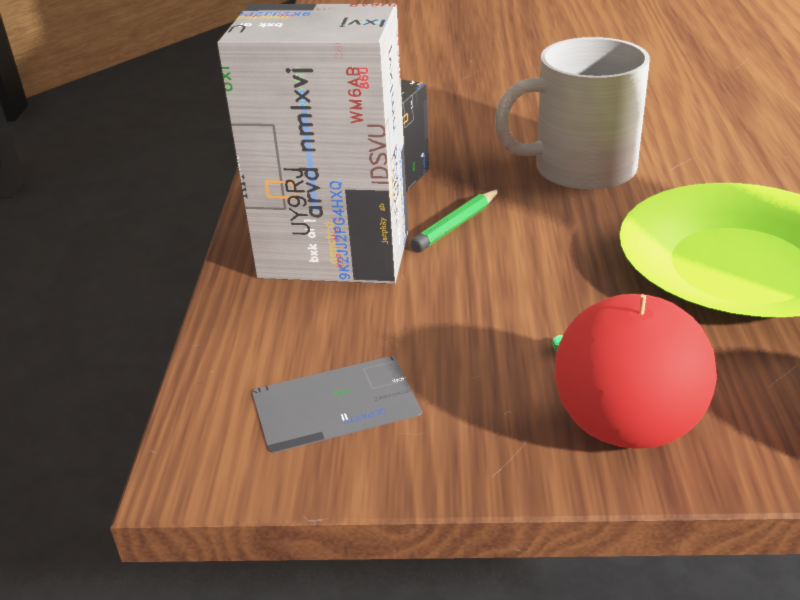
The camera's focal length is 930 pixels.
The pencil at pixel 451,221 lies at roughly 26 inches from the camera.
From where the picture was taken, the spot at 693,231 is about 25 inches away.
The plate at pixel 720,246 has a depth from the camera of 25 inches.
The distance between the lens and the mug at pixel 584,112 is 26 inches.
